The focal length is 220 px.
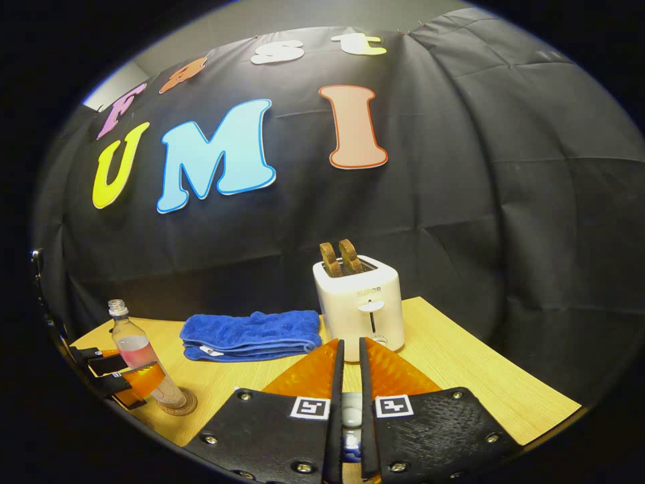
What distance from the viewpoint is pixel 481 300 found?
42.7 cm

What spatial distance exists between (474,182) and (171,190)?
79.2 cm

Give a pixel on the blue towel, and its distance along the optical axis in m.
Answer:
[250, 334], 0.396 m

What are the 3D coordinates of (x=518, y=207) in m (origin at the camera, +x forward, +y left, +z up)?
(0.326, -0.435, 0.095)

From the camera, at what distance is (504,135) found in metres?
0.321

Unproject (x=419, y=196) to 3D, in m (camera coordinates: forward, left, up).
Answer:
(0.524, -0.259, 0.142)

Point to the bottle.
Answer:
(140, 356)

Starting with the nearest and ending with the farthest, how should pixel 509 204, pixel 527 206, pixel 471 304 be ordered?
pixel 527 206 → pixel 509 204 → pixel 471 304

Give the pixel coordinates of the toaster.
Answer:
(360, 310)

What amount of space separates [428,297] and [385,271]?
31.3 cm

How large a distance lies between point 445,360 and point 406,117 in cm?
69.9

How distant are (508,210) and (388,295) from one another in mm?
377

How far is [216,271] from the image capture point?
19.41 inches

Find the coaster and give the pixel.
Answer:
(179,406)

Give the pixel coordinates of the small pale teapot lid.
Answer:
[351, 411]

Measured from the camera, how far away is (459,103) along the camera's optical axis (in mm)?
408

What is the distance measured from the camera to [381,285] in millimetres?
292

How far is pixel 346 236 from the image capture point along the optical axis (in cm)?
52.3

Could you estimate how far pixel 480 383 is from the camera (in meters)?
0.164

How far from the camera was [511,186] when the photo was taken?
336 millimetres

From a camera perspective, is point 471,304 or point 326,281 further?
point 471,304

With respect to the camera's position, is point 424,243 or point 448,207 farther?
point 424,243
